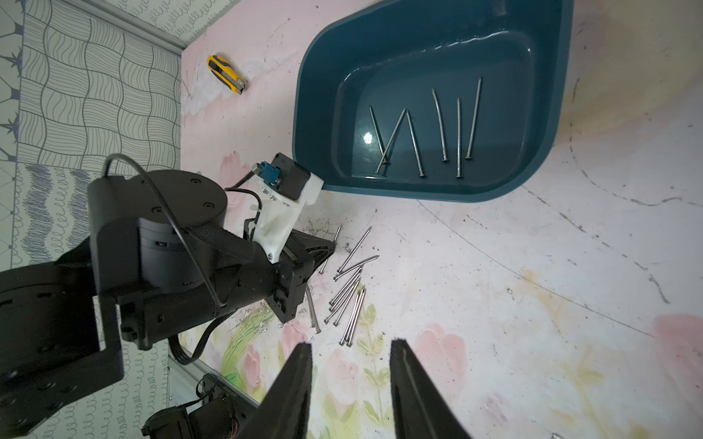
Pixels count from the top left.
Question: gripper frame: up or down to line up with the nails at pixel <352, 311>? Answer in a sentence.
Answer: To aim directly at the nails at pixel <352, 311>, the end effector must shift, in its own frame, down.

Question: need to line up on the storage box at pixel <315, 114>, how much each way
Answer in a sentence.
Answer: Move 4.4 cm to the left and 5.5 cm up to align with the storage box at pixel <315, 114>.

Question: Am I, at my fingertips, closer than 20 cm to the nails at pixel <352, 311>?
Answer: No

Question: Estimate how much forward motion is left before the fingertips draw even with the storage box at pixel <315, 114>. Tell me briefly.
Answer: Estimated 26.7 cm.

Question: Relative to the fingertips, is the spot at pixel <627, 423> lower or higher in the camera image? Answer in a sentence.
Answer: The spot at pixel <627, 423> is lower in the camera image.

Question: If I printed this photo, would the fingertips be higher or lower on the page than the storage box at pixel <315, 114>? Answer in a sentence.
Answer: The fingertips are lower in the photo.

